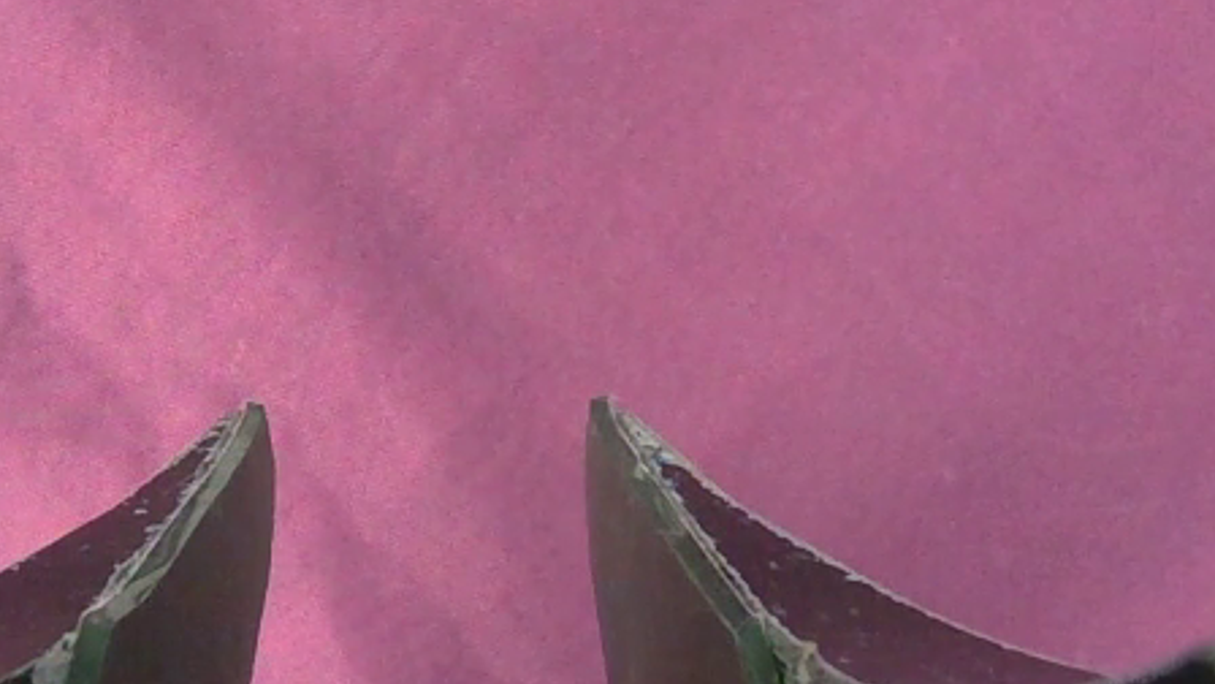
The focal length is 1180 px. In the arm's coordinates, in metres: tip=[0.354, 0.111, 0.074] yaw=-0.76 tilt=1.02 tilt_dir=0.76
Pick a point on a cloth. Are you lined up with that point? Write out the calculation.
Cloth: at (880, 55)
Going straight down, the gripper lands at: (401, 439)
Gap right in the picture ≈ 0.092 m
Gap up in the picture ≈ 0.073 m
Picture right, in the arm's axes = (cos(yaw), sin(yaw)) = (cos(-0.76), sin(-0.76)) = (0.725, -0.689)
Picture up, in the arm's axes = (-sin(yaw), cos(yaw)) = (0.689, 0.725)
Move = gap right × picture right + gap up × picture up = 0.092 × (0.725, -0.689) + 0.073 × (0.689, 0.725) = (0.117, -0.010) m
New position = tip + move = (0.354, 0.111) + (0.117, -0.010) = (0.471, 0.101) m
Distance to move = √(0.117² + (-0.010)²) = 0.117 m
Lined up (within 0.02 m)? 0.117 ≥ 0.02, so no
